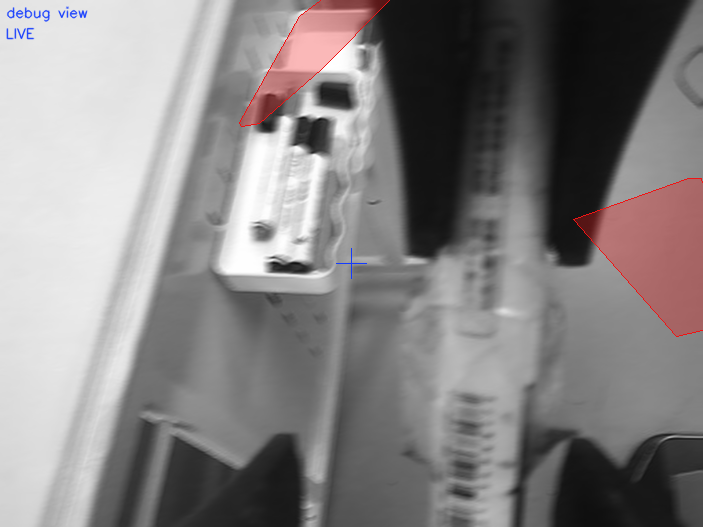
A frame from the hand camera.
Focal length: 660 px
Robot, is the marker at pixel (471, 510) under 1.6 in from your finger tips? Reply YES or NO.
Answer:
YES
